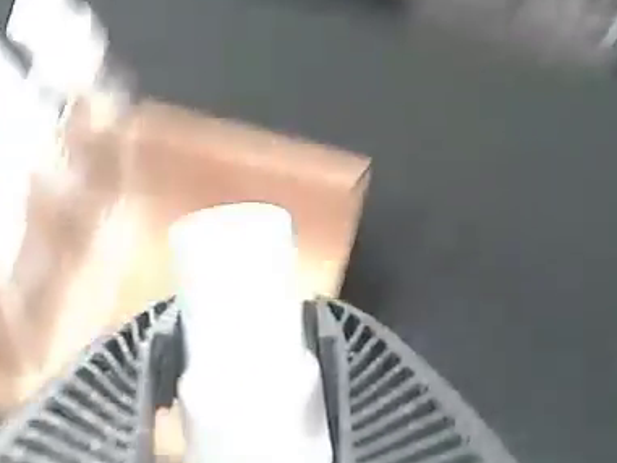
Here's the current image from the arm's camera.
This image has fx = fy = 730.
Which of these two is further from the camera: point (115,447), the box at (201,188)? the box at (201,188)
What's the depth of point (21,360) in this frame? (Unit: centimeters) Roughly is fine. 31 cm
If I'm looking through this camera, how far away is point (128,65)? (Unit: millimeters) 440 mm
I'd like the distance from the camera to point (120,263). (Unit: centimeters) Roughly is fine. 36 cm
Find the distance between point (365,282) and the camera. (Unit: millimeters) 371 mm
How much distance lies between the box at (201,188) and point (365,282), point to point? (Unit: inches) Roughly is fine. 4 in
